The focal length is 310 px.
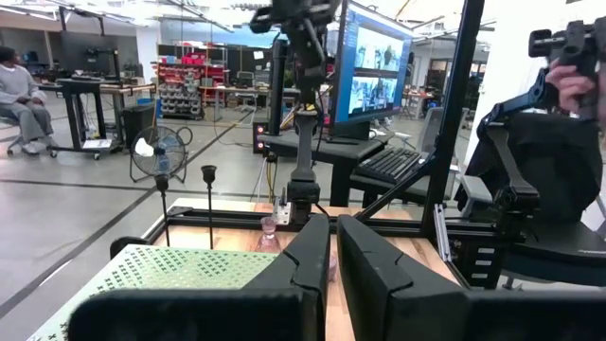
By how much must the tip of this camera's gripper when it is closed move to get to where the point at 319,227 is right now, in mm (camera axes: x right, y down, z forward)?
(-6, -3, -16)

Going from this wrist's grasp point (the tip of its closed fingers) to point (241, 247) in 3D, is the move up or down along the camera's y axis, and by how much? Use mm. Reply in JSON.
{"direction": "down", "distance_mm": 142}

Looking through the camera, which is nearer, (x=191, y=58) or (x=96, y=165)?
(x=96, y=165)

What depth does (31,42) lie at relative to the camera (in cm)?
383.3

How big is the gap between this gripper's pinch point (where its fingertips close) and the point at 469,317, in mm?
74

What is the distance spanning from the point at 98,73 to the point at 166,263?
3329 millimetres

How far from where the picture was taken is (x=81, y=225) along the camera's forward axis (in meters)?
2.086

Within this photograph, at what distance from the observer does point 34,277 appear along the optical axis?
64.53 inches

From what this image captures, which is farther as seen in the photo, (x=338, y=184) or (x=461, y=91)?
(x=338, y=184)

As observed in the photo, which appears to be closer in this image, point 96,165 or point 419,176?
point 419,176

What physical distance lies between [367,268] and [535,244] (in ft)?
3.142

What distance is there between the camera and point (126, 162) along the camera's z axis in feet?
10.163

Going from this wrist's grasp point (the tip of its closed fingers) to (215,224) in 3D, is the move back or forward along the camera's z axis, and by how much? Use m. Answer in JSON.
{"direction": "forward", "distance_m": 0.633}

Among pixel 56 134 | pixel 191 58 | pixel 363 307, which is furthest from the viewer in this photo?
pixel 191 58

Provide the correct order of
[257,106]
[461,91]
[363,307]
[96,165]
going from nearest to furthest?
[363,307] < [461,91] < [96,165] < [257,106]

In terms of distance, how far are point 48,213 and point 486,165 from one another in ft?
9.194

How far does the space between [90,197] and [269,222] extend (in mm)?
2376

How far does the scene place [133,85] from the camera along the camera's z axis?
3.384m

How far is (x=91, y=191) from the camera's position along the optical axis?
8.257 ft

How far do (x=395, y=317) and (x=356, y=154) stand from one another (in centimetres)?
99.4

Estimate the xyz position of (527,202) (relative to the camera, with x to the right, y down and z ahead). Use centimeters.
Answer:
(54.6, 7.0, 74.4)

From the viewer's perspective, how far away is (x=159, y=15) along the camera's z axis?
396.5 cm

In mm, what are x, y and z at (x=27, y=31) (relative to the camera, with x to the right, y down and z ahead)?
(-3460, -1770, 3791)

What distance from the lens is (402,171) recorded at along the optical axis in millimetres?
1006

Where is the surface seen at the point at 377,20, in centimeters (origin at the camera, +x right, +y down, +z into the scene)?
(23.9, -50.9, 101.1)

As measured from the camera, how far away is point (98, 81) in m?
2.946

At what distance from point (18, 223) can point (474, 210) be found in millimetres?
2758
